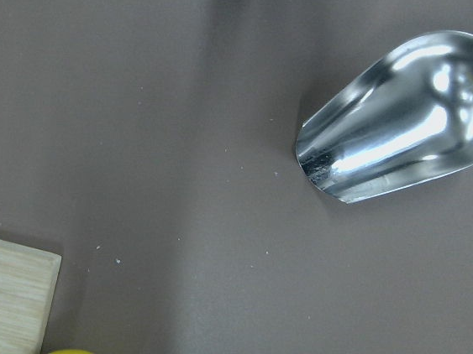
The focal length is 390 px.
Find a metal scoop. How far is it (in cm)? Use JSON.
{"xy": [389, 144], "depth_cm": 28.3}
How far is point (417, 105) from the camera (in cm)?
27.8
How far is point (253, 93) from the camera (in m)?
0.305
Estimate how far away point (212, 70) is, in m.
0.306
